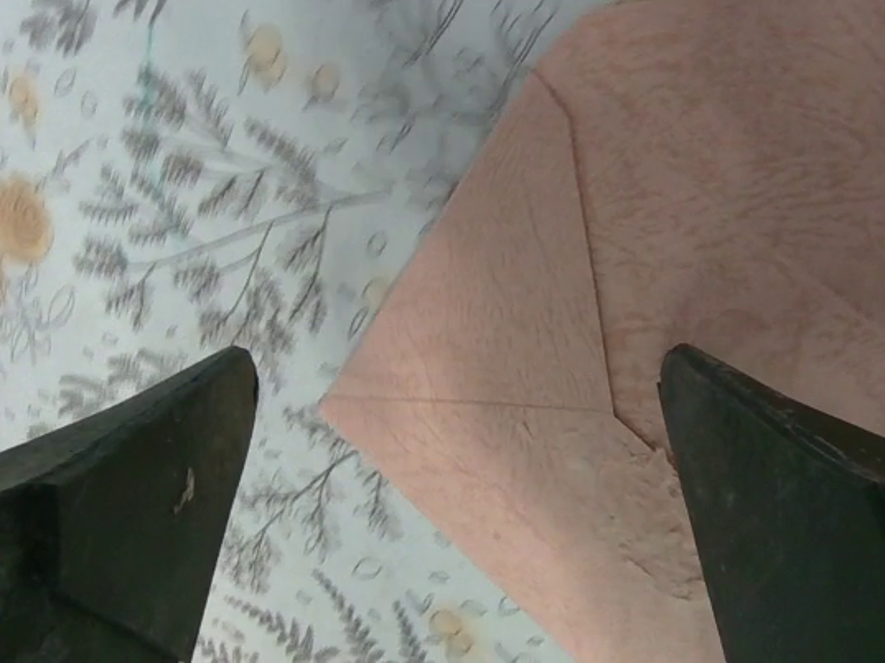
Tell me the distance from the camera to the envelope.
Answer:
13.2 cm
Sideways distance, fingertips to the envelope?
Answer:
6.6 cm to the right
